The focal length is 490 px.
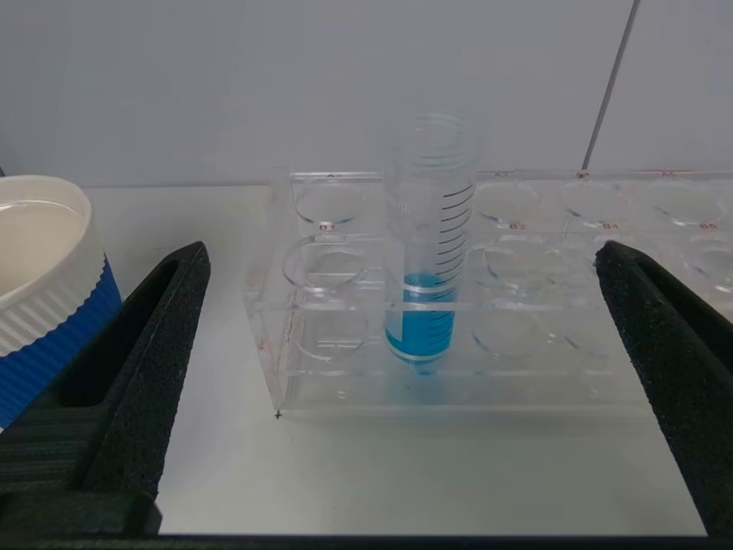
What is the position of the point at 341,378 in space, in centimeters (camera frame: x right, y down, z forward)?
(-1.2, 5.2, 24.9)

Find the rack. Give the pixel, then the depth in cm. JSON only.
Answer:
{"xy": [337, 360], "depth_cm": 25.2}

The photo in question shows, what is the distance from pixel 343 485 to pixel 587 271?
170 mm

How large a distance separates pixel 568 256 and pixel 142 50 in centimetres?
27.6

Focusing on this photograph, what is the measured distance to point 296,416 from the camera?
0.777 feet

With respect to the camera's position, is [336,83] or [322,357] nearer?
[322,357]

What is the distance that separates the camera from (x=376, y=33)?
0.932ft

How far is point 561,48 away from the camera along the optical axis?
0.292 m

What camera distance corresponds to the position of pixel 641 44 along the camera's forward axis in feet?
0.957

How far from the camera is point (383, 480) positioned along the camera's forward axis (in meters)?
0.212

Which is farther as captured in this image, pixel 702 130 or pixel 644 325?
pixel 702 130

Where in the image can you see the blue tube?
(423, 320)

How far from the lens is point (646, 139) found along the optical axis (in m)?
0.338

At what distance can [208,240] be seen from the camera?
0.341 m

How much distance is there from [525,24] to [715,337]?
0.249m

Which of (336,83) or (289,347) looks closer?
(289,347)

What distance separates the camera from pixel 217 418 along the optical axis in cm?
23.8

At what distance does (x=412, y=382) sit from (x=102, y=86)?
263mm

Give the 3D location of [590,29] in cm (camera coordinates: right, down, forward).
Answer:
(13.1, -14.3, 28.4)
